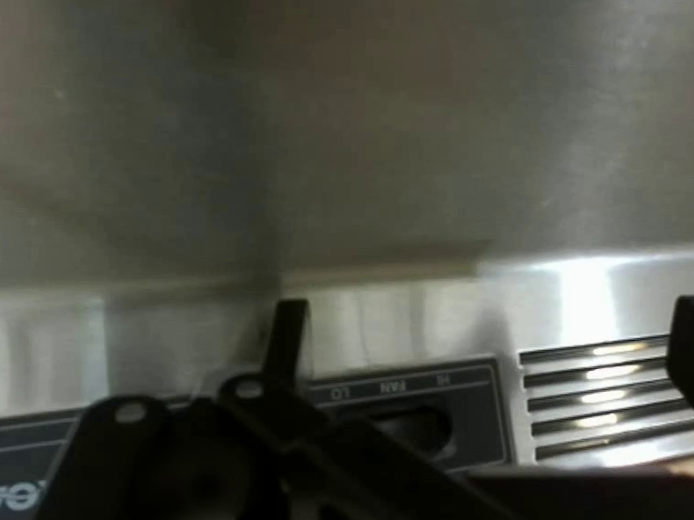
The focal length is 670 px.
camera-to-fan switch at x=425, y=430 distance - 17 cm
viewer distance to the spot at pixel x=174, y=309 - 16 cm
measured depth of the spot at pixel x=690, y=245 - 21 cm
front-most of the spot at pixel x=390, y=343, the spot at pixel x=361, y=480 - the spot at pixel x=361, y=480
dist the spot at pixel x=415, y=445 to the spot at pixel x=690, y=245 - 11 cm
